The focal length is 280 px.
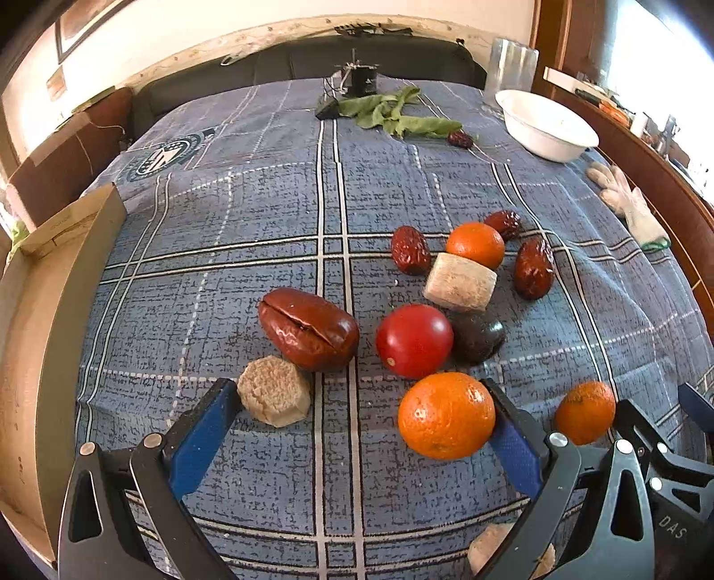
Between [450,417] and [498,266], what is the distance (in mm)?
99

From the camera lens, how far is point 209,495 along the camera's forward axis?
83 millimetres

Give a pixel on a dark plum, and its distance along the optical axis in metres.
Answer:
[478, 336], 0.109 metres

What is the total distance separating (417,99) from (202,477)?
0.480 meters

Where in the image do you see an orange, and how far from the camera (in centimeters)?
(446,416), 7.4 centimeters

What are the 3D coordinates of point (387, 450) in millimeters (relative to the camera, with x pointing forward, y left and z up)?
(98, -13, -60)

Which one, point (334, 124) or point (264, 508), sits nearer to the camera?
point (264, 508)

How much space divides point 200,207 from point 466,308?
0.668 feet

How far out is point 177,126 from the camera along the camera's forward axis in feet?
1.123

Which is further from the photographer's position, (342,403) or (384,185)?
(384,185)

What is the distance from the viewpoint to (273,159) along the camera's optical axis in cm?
22.6

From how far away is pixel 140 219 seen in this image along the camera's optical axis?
0.616 ft

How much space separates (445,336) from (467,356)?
20mm

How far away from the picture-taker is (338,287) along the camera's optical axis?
0.144 m

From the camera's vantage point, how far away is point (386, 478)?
0.301ft

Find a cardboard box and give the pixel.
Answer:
(49, 321)

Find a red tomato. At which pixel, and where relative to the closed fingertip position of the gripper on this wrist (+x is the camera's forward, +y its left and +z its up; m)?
(414, 340), offset (-0.030, -0.022, 0.020)

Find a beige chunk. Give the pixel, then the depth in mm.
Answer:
(273, 397), 96 mm

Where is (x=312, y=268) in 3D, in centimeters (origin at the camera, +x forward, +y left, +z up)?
(15.1, 2.4, 1.8)

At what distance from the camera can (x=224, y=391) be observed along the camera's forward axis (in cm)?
9.3

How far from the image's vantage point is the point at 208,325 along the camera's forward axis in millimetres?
131

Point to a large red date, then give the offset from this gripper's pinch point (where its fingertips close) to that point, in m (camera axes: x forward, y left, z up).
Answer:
[309,329], offset (-0.029, 0.017, 0.024)

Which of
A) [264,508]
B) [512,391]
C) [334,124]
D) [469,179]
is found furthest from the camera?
[334,124]
